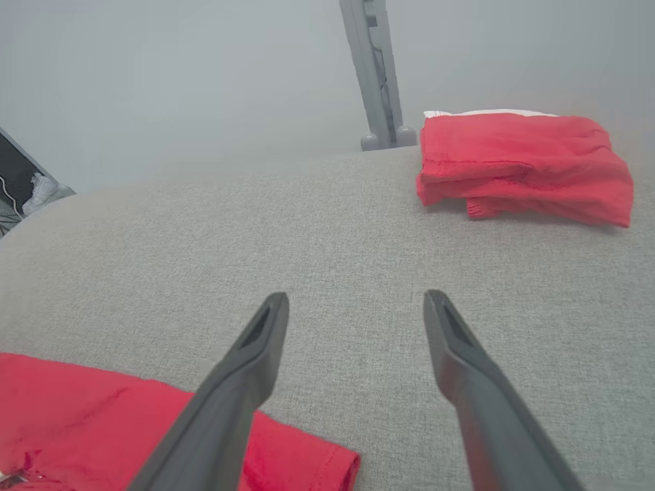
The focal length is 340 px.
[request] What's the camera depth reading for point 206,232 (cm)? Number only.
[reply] 39.0
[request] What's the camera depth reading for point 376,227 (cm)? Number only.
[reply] 30.4
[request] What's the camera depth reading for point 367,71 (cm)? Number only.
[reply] 62.0
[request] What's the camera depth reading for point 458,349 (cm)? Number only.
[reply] 7.8
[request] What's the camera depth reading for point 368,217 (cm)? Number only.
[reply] 32.0
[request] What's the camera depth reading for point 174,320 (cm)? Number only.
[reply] 30.5
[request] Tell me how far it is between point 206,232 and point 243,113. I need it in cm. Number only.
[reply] 43.1
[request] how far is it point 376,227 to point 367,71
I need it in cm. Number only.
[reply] 43.3
